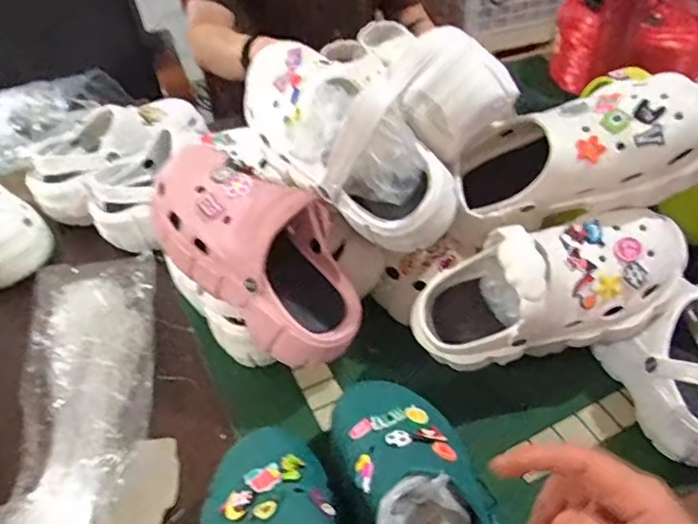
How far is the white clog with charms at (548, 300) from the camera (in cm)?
53.6
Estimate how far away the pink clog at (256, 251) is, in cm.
55.9
